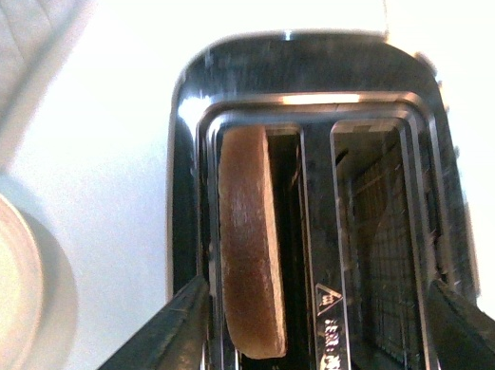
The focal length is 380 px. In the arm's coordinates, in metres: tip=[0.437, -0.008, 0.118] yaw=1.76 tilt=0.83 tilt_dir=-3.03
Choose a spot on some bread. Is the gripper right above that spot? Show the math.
Bread: pixel (250, 255)
Where the gripper would land: (293, 301)
Gap right in the image ≈ -0.018 m
Gap up in the image ≈ 0.017 m
Image right, in the arm's axes = (cos(yaw), sin(yaw)) = (cos(1.76), sin(1.76)) = (-0.188, 0.982)
Image up, in the arm's axes = (-sin(yaw), cos(yaw)) = (-0.982, -0.188)
Move = gap right * image right + gap up * image up = -0.018 * (-0.188, 0.982) + 0.017 * (-0.982, -0.188) = (-0.013, -0.021) m
Target = tip + move = (0.437, -0.008) + (-0.013, -0.021) = (0.424, -0.029) m
Distance to move = sqrt((-0.013)^2 + (-0.021)^2) = 0.025 m
Lined up (within 0.02 m)? 0.025 >= 0.02, so no
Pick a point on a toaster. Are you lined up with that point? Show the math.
Toaster: pixel (319, 107)
Where the gripper would land: (293, 301)
Gap right in the image ≈ 0.015 m
Gap up in the image ≈ 0.099 m
Image right, in the arm's axes = (cos(yaw), sin(yaw)) = (cos(1.76), sin(1.76)) = (-0.188, 0.982)
Image up, in the arm's axes = (-sin(yaw), cos(yaw)) = (-0.982, -0.188)
Move = gap right * image right + gap up * image up = 0.015 * (-0.188, 0.982) + 0.099 * (-0.982, -0.188) = (-0.100, -0.004) m
Target = tip + move = (0.437, -0.008) + (-0.100, -0.004) = (0.337, -0.012) m
Distance to move = sqrt((-0.100)^2 + (-0.004)^2) = 0.100 m
Lined up (within 0.02 m)? 0.100 >= 0.02, so no
